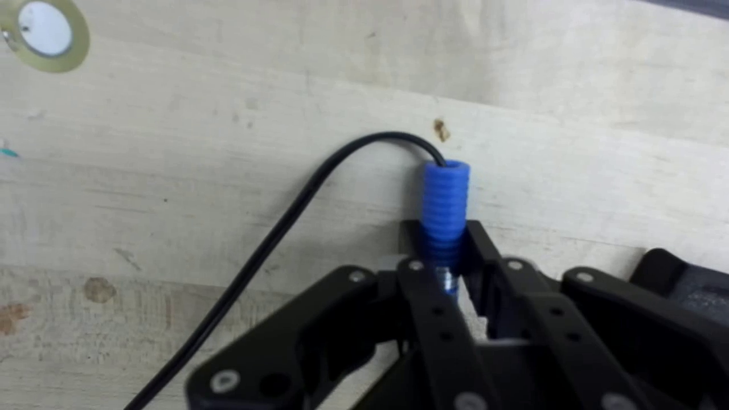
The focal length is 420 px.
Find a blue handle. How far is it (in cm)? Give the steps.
Location: (446, 199)
Opposite edges: (422, 212), (465, 215)
Size in the image = √((465 - 422)² + (215 - 212)²) = 43 px
Physical size ≈ 1.6 cm
Distance from the camera = focal length × physical size / size in the image = 420 × 1.6 / 43 = 15.6 cm
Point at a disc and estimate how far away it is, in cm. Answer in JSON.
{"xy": [45, 32], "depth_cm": 13.7}
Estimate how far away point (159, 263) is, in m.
0.170
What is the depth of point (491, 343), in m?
0.097
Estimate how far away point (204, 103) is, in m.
0.149
